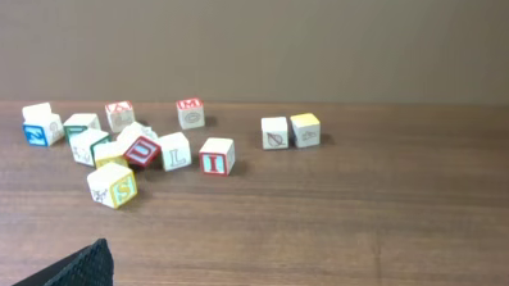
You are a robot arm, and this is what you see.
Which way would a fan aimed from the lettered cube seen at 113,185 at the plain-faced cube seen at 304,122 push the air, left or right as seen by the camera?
right
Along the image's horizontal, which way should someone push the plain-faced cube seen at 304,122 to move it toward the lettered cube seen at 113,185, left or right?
left
